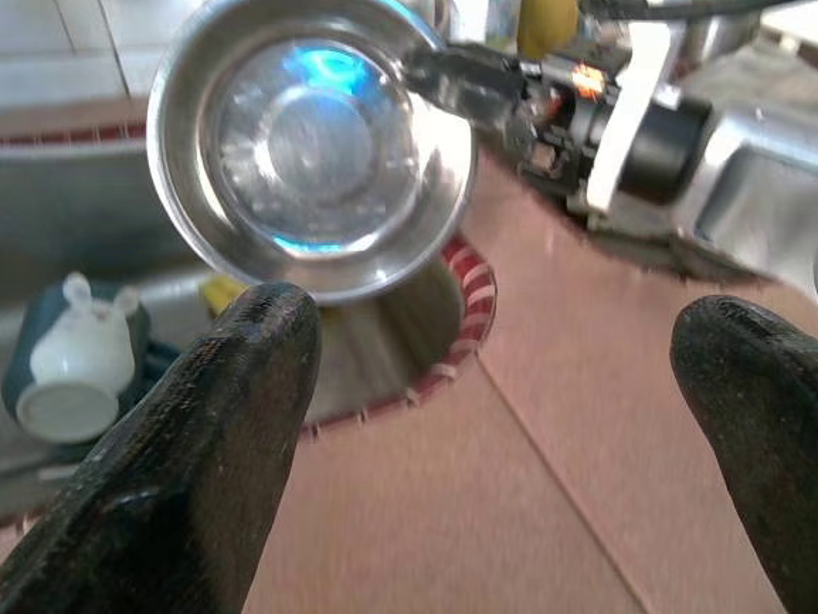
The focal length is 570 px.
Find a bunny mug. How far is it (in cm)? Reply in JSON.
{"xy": [74, 376], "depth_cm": 36.1}
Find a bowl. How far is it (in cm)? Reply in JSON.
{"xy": [306, 173], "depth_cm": 28.8}
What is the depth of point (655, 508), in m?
0.206
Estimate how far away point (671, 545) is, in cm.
19.5
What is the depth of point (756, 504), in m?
0.078
